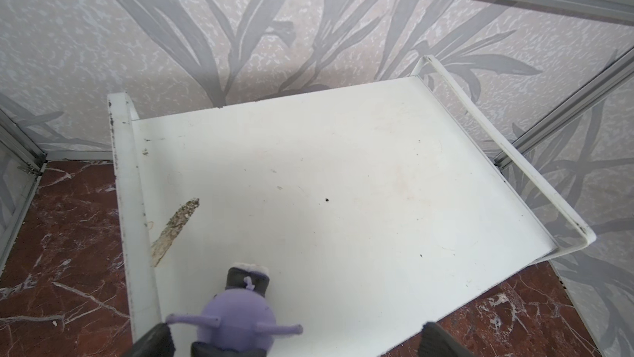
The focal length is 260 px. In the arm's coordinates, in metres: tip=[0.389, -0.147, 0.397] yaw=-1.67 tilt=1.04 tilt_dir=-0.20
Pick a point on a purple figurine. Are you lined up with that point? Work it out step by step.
Purple figurine: at (235, 323)
Where the gripper would land if lowered straight down: (277, 348)
Gap right in the picture ≈ -0.022 m
Gap up in the picture ≈ 0.007 m
Picture right, in the arm's axes = (cos(yaw), sin(yaw)) = (cos(-1.67), sin(-1.67)) = (-0.099, -0.995)
Picture up, in the arm's axes = (-sin(yaw), cos(yaw)) = (0.995, -0.099)
Move = gap right × picture right + gap up × picture up = -0.022 × (-0.099, -0.995) + 0.007 × (0.995, -0.099) = (0.009, 0.021) m
New position = tip + move = (0.389, -0.147) + (0.009, 0.021) = (0.398, -0.126) m
Distance to move = √(0.009² + 0.021²) = 0.023 m
Lined up (within 0.02 m)? 0.023 ≥ 0.02, so no
